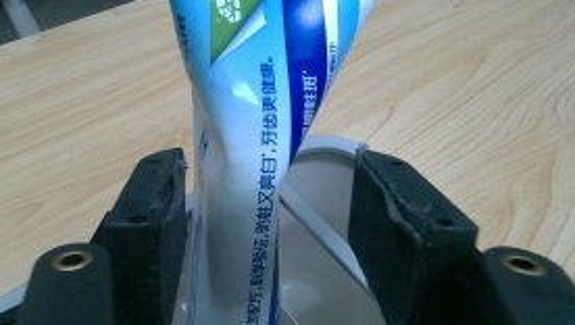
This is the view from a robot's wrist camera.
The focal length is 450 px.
<question>Depth-wise, the spot at pixel column 386, row 73 or the spot at pixel column 303, row 121: which comes first? Format: JSON</question>
<answer>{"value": "spot at pixel column 303, row 121"}</answer>
<question>the camera and the spot at pixel column 521, row 261 less than 20 cm apart? Format: JSON</question>
<answer>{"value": true}</answer>
<question>distance from camera to the spot at pixel column 559, row 86? [cm] Round it. Format: JSON</question>
<answer>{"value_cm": 39}</answer>
<question>Checking: how far is the spot at pixel column 571, row 21 from my camera right now? [cm] Round it. Format: JSON</question>
<answer>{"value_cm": 45}</answer>
